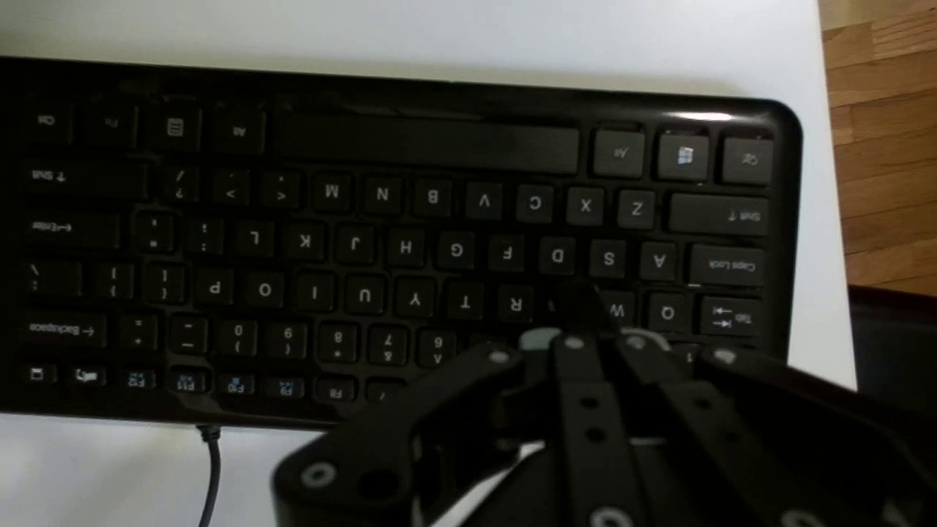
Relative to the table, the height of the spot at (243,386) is 2 cm.
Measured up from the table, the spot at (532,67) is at 0 cm.
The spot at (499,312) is 2 cm above the table.
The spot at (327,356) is 2 cm above the table.
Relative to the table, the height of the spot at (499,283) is 2 cm.
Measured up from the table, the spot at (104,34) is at 0 cm.
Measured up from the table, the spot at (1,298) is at 2 cm.
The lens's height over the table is 22 cm.
